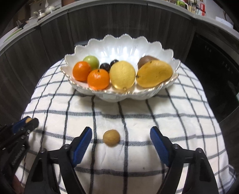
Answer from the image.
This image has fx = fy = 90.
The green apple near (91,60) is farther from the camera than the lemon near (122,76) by 3.6cm.
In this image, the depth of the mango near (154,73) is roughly 15.9cm.
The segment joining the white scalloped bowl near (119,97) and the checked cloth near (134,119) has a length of 5.8cm.
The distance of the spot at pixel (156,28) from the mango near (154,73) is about 61.9cm.
